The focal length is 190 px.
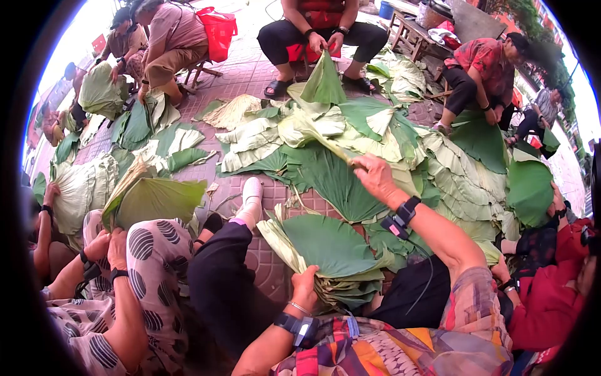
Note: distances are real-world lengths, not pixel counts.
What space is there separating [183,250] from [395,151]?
78.8 centimetres

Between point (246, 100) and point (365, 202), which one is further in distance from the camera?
point (246, 100)

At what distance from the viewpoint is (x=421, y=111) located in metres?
1.054

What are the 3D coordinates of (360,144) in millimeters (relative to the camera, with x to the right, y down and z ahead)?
(177, -163, 714)

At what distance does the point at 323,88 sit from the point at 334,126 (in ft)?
0.634

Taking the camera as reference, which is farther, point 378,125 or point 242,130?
point 242,130

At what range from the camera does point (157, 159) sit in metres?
0.767

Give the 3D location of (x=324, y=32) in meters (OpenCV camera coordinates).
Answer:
(0.049, -0.761, 0.723)

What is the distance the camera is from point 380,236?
721 mm

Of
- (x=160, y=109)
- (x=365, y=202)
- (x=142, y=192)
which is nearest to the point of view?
(x=142, y=192)

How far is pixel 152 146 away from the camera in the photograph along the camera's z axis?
798mm

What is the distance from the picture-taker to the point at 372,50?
2.690 feet

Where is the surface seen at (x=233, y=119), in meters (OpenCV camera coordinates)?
(-0.425, -0.355, 0.904)

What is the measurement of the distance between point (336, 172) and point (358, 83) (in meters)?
0.729

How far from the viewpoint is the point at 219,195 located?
2.471 ft

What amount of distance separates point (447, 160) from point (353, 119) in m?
0.460

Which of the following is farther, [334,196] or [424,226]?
[334,196]

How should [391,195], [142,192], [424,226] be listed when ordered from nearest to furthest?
1. [424,226]
2. [391,195]
3. [142,192]

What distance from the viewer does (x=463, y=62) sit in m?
0.686

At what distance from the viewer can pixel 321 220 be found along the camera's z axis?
0.733 metres

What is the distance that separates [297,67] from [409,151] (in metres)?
0.972

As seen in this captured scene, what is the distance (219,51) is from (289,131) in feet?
2.544

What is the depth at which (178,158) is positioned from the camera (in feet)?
2.515
